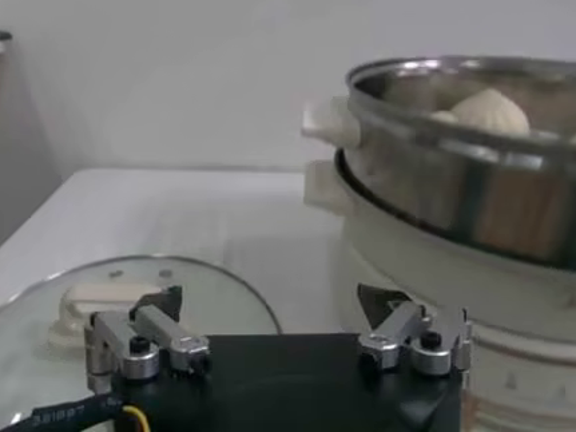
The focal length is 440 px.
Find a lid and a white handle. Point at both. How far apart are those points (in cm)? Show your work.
Lid: pixel (14, 368), depth ≈ 36.8 cm
White handle: pixel (329, 125), depth ≈ 33.8 cm
Gap in the image plane ≈ 32.9 cm
Depth gap = 36.8 − 33.8 = 3.0 cm
Distance = √(gap in the image plane² + depth gap²) = √(32.9² + 3.0²) = 33.0 cm
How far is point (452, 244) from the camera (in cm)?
26.9
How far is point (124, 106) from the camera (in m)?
0.708
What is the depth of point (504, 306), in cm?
27.2
